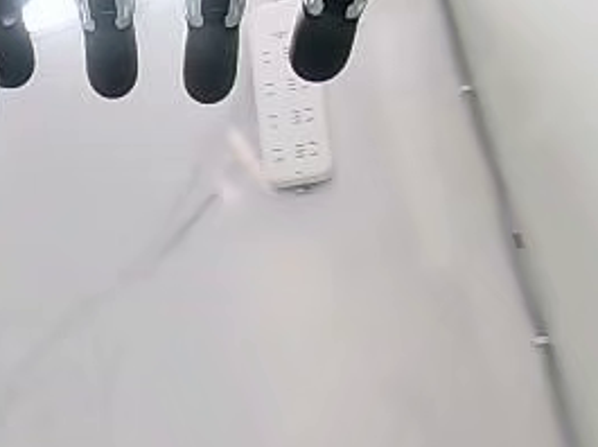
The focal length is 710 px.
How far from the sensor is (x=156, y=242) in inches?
30.04

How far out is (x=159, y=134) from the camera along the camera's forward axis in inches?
31.29

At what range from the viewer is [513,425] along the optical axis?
68.3 centimetres

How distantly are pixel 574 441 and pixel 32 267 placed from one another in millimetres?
532

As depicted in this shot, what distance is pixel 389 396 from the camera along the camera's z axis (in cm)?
70.1

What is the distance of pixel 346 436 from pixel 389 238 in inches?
7.55

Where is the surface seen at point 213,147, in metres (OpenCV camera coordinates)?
(-0.093, -0.083, 0.783)

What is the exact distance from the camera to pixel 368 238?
73.7 centimetres

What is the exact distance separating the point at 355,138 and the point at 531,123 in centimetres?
20.3

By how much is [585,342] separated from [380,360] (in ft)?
0.610

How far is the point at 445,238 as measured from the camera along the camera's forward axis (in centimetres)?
72.8

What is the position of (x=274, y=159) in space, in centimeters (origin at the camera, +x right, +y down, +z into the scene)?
(-2.6, -6.6, 74.7)

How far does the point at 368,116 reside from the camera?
0.767 metres

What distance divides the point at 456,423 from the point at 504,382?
5.4 centimetres

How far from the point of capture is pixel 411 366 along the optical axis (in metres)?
0.705

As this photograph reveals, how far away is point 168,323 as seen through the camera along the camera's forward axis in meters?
0.741

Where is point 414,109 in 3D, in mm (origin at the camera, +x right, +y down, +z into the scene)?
(110, -115, 763)

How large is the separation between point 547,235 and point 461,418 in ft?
0.646
